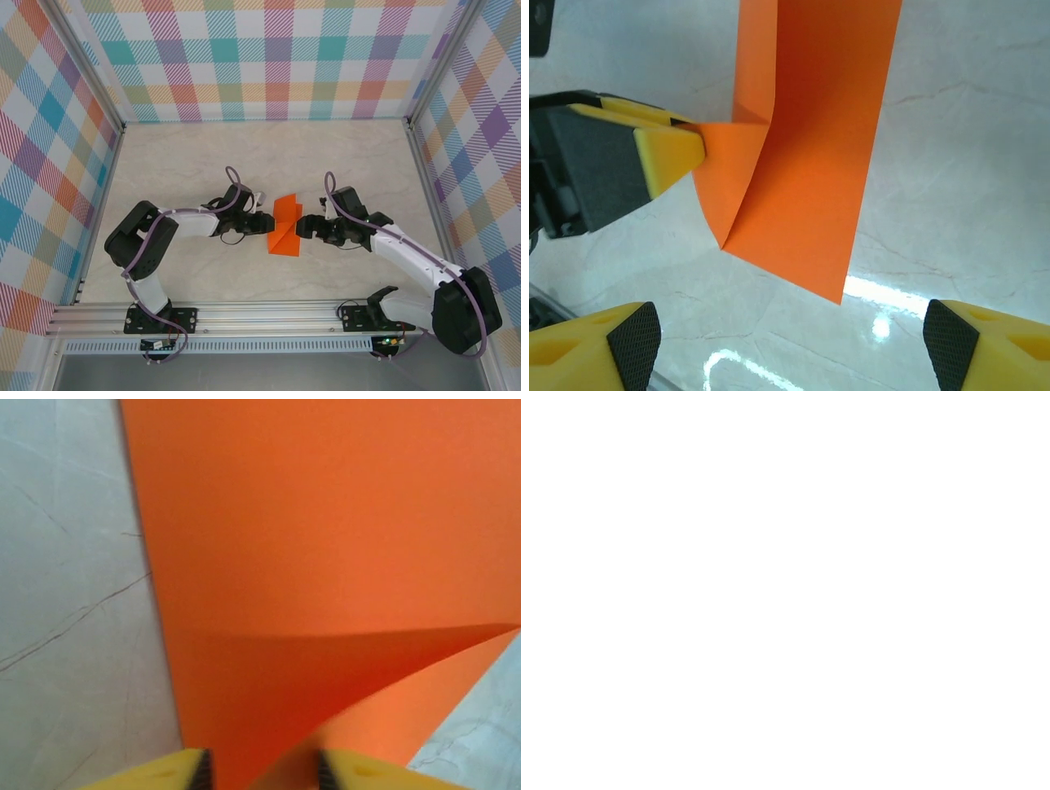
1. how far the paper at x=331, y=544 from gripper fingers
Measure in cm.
Approximately 5.6 cm
